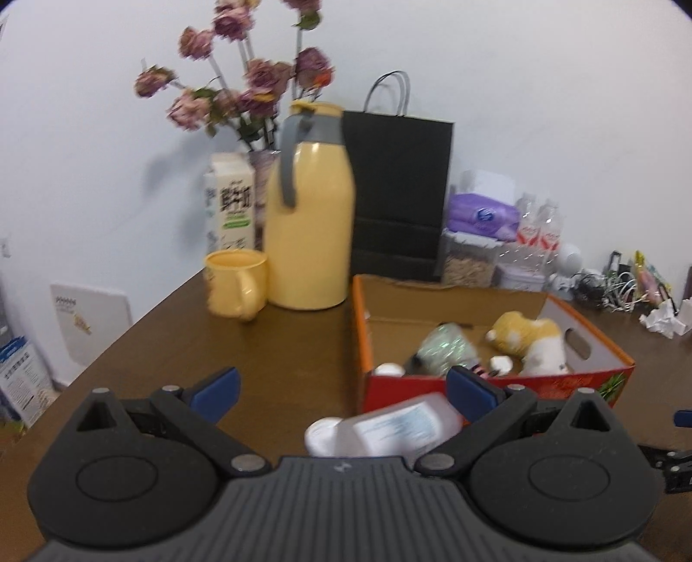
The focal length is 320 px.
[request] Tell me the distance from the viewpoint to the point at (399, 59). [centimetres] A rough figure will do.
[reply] 56 centimetres
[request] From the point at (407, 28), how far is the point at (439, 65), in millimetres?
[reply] 113 millimetres
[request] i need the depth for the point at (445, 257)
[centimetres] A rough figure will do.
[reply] 60 centimetres
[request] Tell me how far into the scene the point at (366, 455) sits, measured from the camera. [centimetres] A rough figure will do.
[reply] 18 centimetres
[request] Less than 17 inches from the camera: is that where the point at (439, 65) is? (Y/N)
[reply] N
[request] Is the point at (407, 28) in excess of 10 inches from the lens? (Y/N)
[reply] Y
